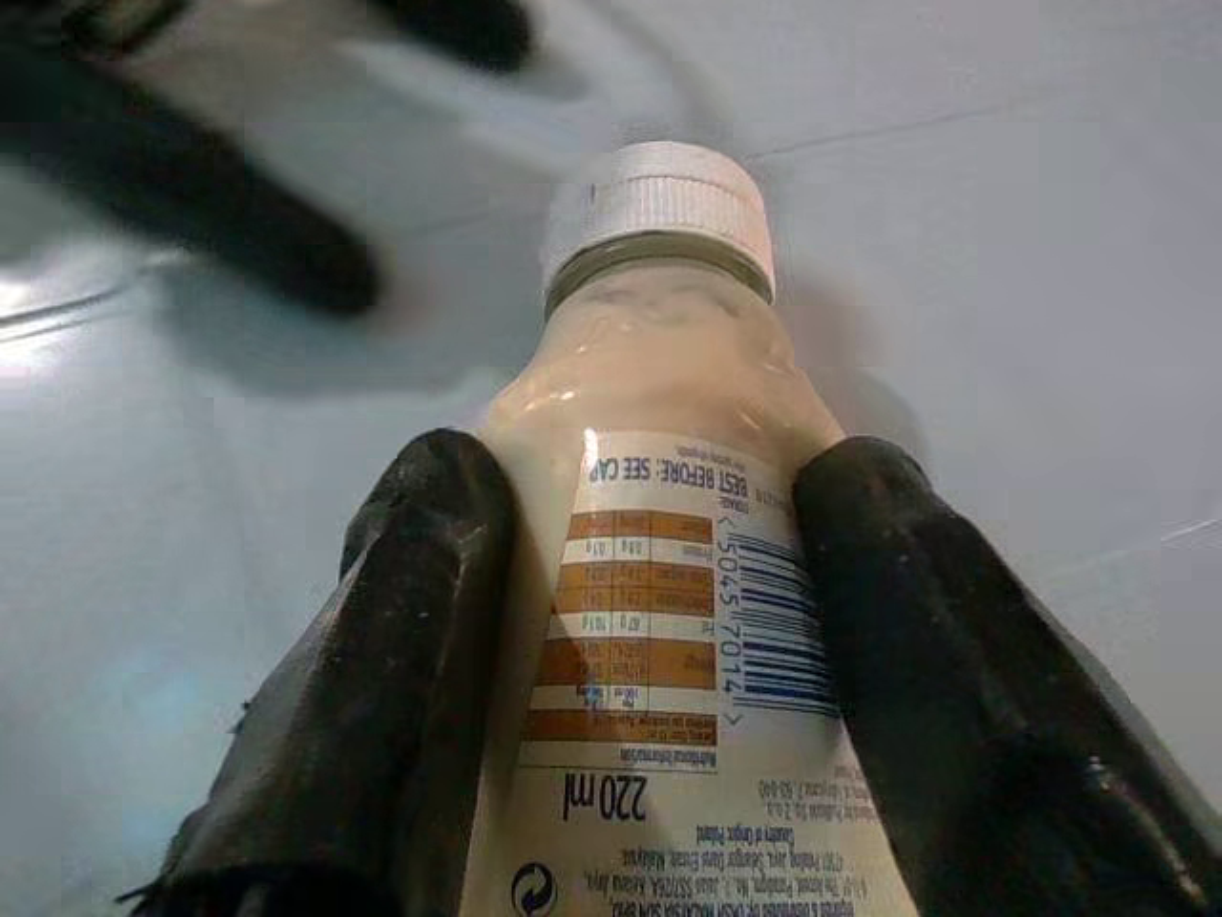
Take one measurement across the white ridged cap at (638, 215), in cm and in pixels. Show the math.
Actual span ≈ 3.4 cm
Edges: (550, 215), (764, 215)
Apparent span = 764 - 550 = 214 px
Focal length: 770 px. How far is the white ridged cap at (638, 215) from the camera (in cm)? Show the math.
Distance from the camera = focal length * actual span / apparent span = 770 * 3.4 / 214 = 12.2 cm
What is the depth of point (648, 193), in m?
0.116
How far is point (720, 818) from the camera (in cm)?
7.1
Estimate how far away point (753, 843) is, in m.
0.071
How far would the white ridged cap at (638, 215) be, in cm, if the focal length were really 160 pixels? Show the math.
Distance from the camera = focal length * actual span / apparent span = 160 * 3.4 / 214 = 2.5 cm
